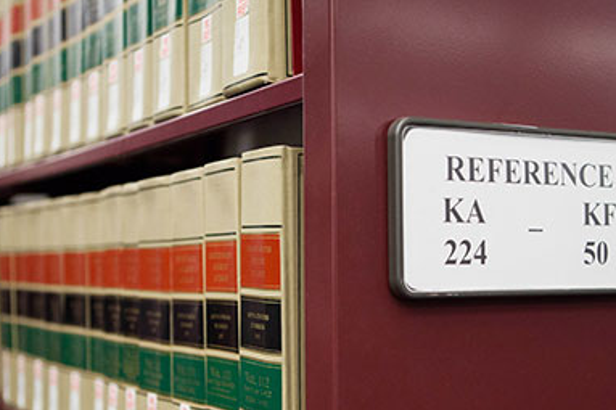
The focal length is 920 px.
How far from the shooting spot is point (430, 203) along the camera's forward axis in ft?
2.44

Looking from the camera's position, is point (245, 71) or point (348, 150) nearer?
point (348, 150)

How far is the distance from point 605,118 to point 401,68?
0.23m

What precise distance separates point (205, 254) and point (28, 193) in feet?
3.45

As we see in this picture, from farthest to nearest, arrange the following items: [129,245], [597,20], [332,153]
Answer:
[129,245] → [597,20] → [332,153]

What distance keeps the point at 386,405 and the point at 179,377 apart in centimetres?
37

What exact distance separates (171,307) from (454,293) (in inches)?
16.5

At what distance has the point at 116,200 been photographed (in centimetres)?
122

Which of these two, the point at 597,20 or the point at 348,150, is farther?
the point at 597,20

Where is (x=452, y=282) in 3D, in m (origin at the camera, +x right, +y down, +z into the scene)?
(0.12, 0.06, 0.75)

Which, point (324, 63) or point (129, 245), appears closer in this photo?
point (324, 63)

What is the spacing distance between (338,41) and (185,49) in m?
0.36

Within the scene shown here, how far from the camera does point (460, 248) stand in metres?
0.76

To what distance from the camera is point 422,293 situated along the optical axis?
73cm

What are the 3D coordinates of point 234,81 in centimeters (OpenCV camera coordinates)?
(-7, -12, 91)

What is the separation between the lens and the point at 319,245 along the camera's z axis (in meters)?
0.74

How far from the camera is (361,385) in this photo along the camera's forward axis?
72 centimetres

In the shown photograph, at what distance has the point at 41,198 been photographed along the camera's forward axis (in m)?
1.95

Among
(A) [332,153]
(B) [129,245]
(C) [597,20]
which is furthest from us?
(B) [129,245]

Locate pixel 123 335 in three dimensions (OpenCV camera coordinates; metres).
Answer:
(-0.24, 0.17, 1.20)

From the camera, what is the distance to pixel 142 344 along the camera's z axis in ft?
3.73

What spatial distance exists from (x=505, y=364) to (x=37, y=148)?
3.16ft

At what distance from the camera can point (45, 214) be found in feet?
4.81
